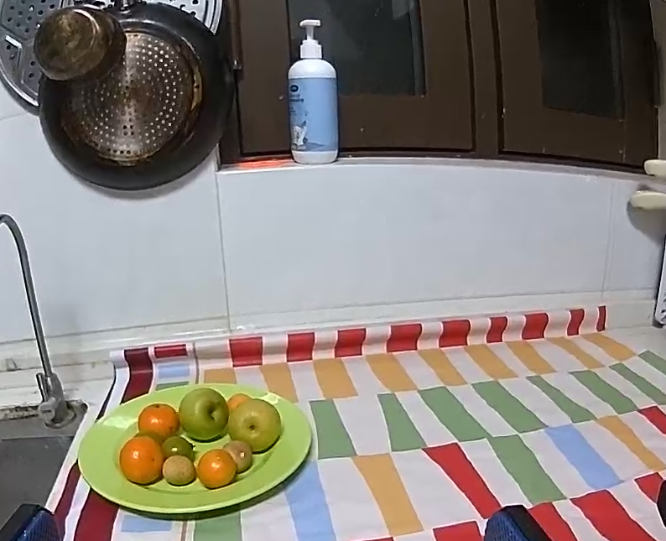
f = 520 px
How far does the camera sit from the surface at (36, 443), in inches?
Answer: ~19.7 in
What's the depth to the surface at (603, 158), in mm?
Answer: ~791 mm
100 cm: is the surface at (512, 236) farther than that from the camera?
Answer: no
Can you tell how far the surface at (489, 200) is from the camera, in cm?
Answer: ~69.3 cm
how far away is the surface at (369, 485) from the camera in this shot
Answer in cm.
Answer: ~41.1 cm
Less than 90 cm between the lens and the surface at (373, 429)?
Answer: yes
